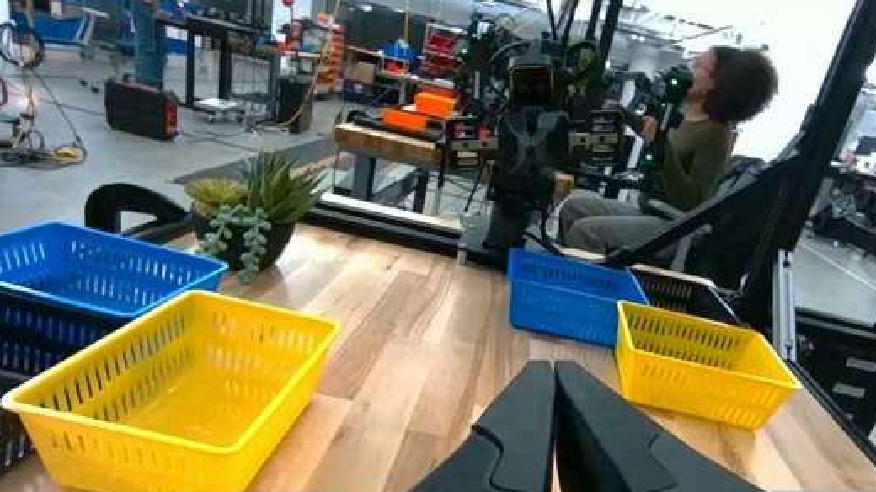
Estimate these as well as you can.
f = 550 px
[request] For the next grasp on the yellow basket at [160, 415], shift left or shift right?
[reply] Hmm, left.
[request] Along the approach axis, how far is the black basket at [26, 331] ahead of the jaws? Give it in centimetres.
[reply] 20.9 cm ahead.
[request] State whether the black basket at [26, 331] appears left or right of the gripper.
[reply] Left.
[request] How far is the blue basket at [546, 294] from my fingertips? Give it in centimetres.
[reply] Approximately 44.1 cm.
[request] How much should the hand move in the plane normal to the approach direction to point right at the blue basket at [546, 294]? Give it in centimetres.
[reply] Go 2.4 cm right and 13.4 cm down.
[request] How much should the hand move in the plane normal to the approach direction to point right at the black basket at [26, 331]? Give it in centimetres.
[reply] It's 31.2 cm left and 8.2 cm down.
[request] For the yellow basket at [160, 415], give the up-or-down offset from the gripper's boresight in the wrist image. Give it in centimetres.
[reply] Offset is 13.4 cm down.
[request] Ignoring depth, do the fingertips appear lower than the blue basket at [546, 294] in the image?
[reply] Yes.
